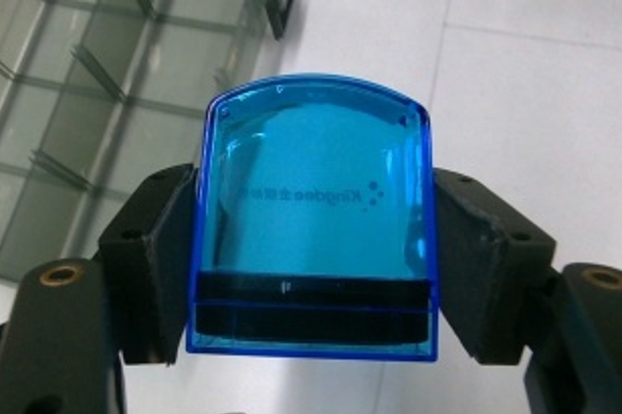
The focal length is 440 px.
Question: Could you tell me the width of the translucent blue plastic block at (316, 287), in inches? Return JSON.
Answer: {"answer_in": 2.0}

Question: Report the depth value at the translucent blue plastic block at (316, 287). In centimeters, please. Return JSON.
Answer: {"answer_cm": 9.3}

